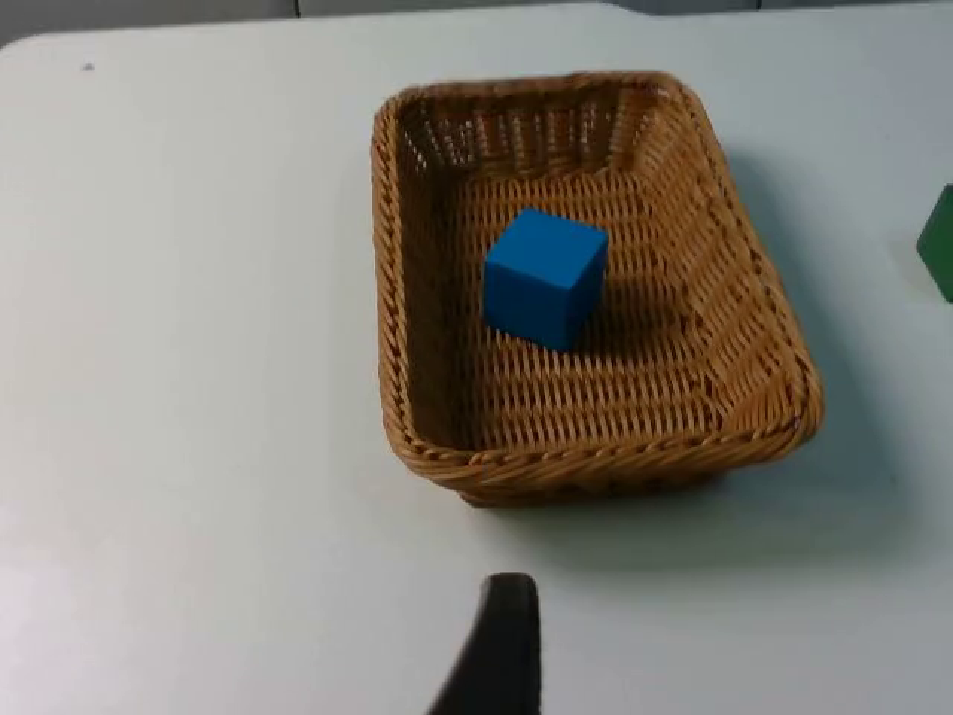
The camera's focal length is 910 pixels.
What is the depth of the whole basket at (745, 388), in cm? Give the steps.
Real size: about 20.1 cm
Edge pixels: (379, 302), (776, 273)
Apparent size = sqrt((776 - 379)^2 + (302 - 273)^2) = 398 px
Distance from the camera = focal length * real size / apparent size = 910 * 20.1 / 398 = 46.0 cm
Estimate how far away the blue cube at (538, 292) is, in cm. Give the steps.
Real size: about 6.8 cm
Edge pixels: (525, 336), (561, 218)
Apparent size = sqrt((561 - 525)^2 + (336 - 218)^2) = 123 px
Distance from the camera = focal length * real size / apparent size = 910 * 6.8 / 123 = 50.3 cm
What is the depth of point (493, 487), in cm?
40.6
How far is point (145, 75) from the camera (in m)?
0.709
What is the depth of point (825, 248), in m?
0.573
